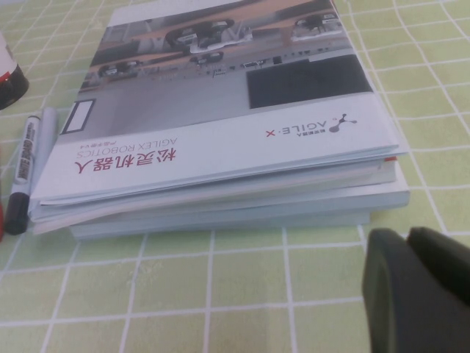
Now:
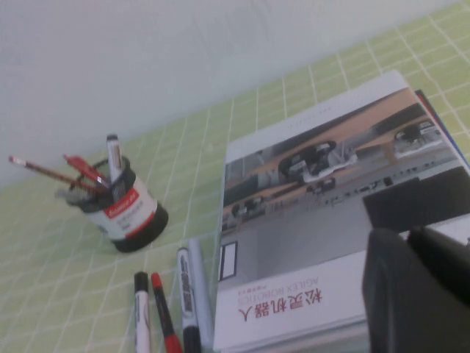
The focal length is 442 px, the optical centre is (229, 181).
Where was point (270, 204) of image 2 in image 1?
[145, 68]
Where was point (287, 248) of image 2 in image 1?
[151, 110]
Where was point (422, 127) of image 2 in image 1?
[325, 18]
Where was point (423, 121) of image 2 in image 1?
[327, 13]
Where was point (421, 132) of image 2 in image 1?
[323, 21]
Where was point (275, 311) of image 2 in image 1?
[118, 166]
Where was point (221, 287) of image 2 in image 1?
[61, 140]
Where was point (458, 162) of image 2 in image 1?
[352, 50]
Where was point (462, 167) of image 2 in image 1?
[354, 55]
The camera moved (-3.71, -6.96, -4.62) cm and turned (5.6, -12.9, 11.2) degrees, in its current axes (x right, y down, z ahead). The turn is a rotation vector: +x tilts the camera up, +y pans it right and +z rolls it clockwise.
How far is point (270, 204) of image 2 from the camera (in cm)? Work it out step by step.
Match in image 1: (145, 68)
Lens distortion: small
With the camera's turn undone = (145, 68) rotated by (-5.6, 12.9, -11.2) degrees = (230, 123)
Parallax in y = 123 - 204 = -81 px
Pixels from centre = 123 - 181 = -58 px
Depth = (focal length · move down - pixels from centre · move ahead) / parallax = (442 · (-6.96) - (-58) · (-4.62)) / (-81) = (-3076.32 - 267.96) / (-81) = -3344.28 / (-81) = 41.3 cm
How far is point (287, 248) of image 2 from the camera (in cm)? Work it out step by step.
Match in image 1: (151, 110)
Lens distortion: small
With the camera's turn undone = (151, 110) rotated by (-5.6, 12.9, -11.2) degrees = (243, 161)
Parallax in y = 161 - 248 = -87 px
Pixels from centre = 161 - 181 = -20 px
Depth = (focal length · move down - pixels from centre · move ahead) / parallax = (442 · (-6.96) - (-20) · (-4.62)) / (-87) = (-3076.32 - 92.4) / (-87) = -3168.72 / (-87) = 36.4 cm
